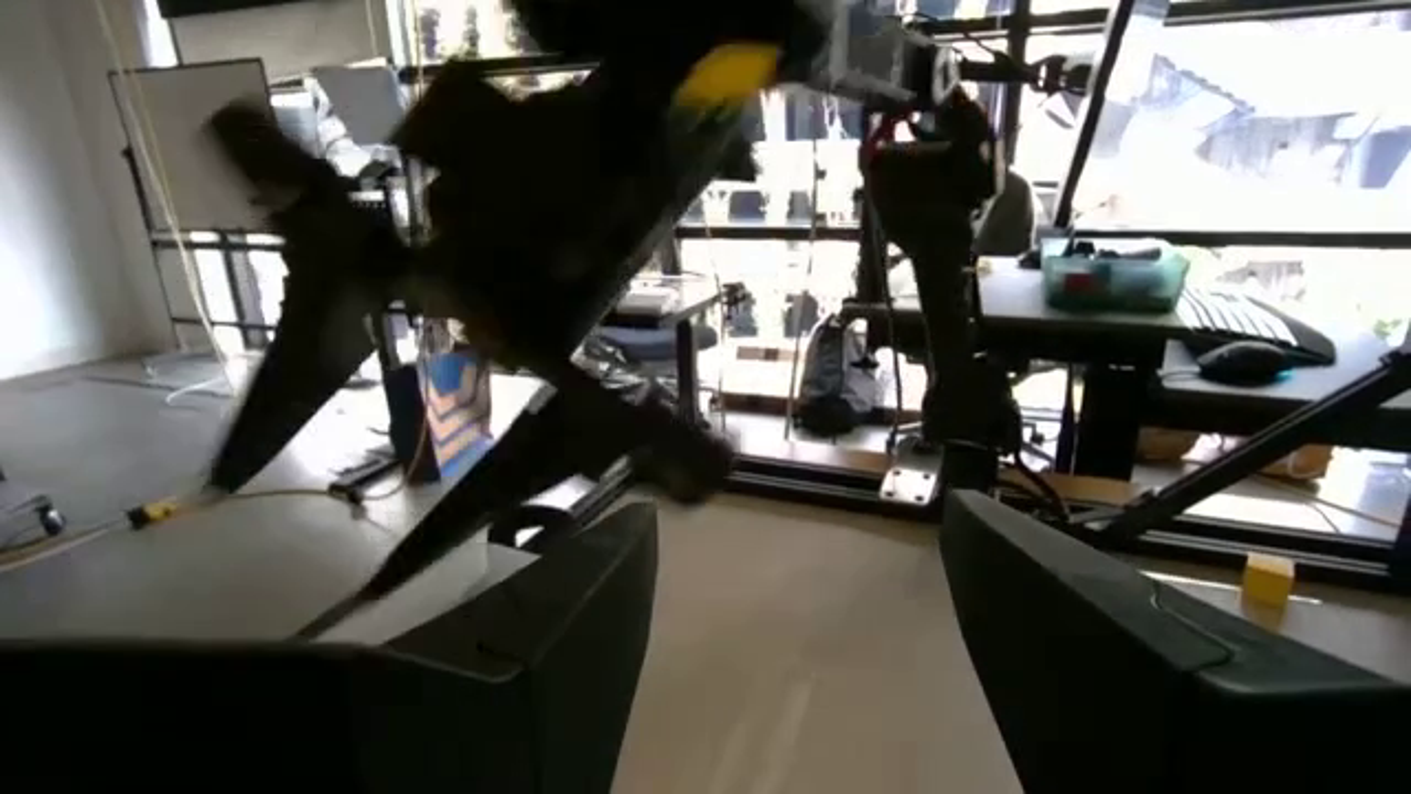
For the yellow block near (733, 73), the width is 2cm.
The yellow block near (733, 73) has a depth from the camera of 24cm.
